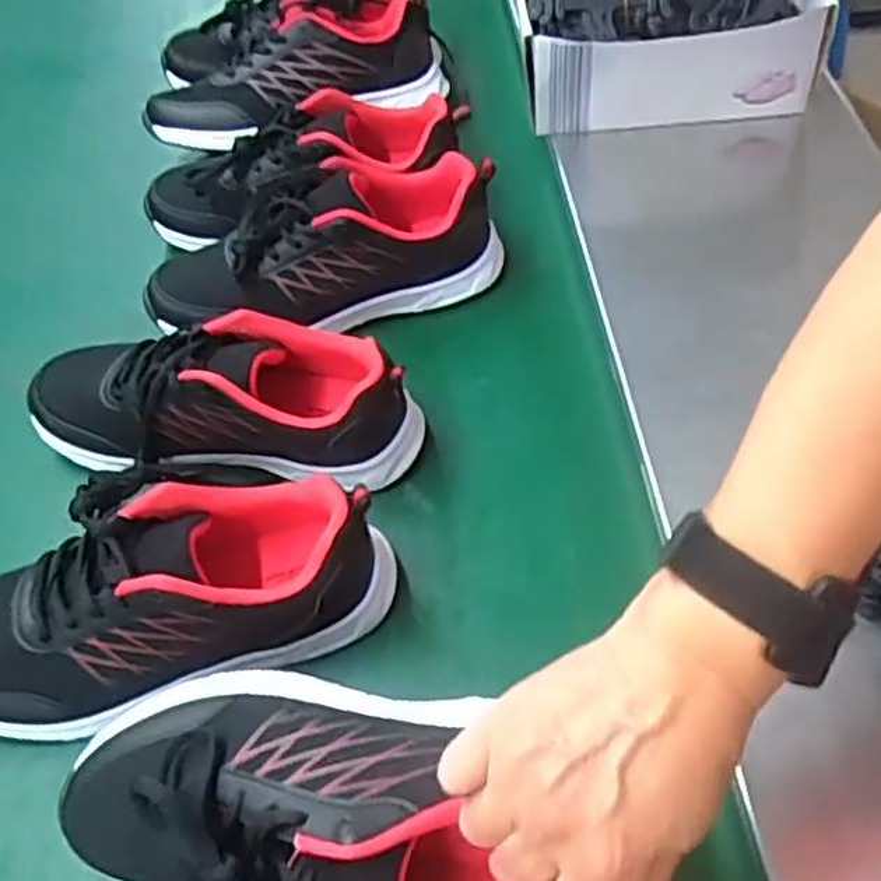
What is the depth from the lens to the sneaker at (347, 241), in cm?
62.8
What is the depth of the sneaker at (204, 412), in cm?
55.9
